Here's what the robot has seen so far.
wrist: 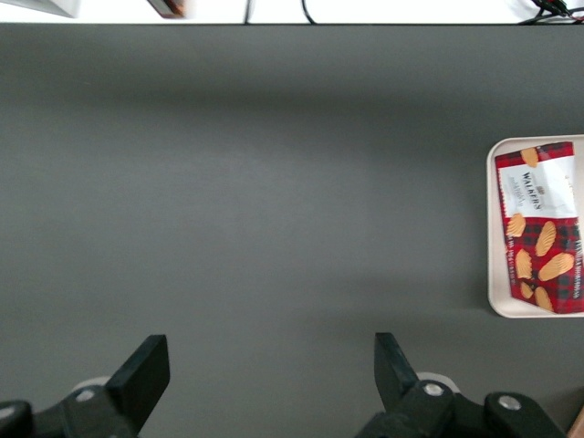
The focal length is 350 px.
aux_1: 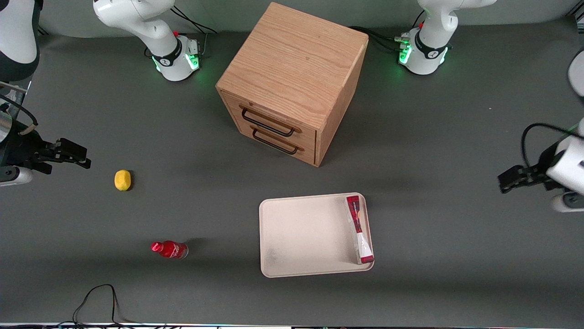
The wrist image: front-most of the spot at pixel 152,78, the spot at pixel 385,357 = spot at pixel 385,357
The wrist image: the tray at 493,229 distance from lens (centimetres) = 52.8
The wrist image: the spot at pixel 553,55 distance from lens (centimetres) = 51.3
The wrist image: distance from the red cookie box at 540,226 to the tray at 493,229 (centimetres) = 7.2
